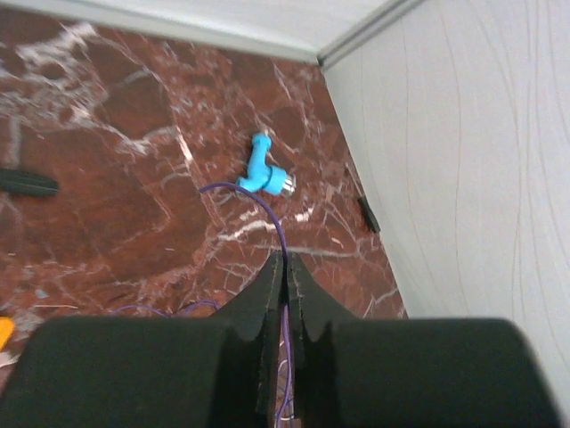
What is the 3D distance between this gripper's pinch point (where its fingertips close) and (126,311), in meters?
0.25

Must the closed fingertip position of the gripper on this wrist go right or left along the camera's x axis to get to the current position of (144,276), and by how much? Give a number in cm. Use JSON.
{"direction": "left", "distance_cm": 13.7}

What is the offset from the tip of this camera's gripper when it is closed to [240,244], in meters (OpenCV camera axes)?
(-0.052, 0.020, 0.298)

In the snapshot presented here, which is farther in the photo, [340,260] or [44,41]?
[340,260]

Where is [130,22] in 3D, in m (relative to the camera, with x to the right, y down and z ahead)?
(-0.189, -0.233, 0.418)

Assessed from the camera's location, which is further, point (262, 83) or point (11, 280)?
point (262, 83)

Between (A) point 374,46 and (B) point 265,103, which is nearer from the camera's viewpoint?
(B) point 265,103

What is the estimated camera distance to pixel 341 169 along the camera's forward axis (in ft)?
2.14

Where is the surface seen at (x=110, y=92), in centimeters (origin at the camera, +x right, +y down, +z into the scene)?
(-19.2, -13.5, 37.9)

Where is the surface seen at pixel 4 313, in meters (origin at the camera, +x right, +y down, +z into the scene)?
(-0.221, 0.077, 0.270)

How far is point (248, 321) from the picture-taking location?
3.00 inches

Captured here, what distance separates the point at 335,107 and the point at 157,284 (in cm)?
56.1

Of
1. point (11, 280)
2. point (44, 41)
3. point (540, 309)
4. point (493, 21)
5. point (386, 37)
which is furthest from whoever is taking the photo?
point (386, 37)

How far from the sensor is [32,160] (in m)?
0.31

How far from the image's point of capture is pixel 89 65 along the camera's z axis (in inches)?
14.55

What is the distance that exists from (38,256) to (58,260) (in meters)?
0.01

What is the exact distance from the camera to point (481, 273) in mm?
639

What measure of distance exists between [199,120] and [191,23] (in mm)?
151

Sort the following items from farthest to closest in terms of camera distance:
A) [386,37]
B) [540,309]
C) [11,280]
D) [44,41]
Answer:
1. [386,37]
2. [540,309]
3. [44,41]
4. [11,280]

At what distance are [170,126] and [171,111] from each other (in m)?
0.02

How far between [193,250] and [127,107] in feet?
0.58

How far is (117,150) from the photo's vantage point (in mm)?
367

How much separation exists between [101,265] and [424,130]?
0.58 meters

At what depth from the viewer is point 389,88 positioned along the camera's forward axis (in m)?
0.68

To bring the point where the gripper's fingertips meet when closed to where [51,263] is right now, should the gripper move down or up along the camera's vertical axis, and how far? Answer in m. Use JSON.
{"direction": "down", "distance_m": 0.024}

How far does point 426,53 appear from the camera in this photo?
2.048ft

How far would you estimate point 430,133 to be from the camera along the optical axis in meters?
0.65
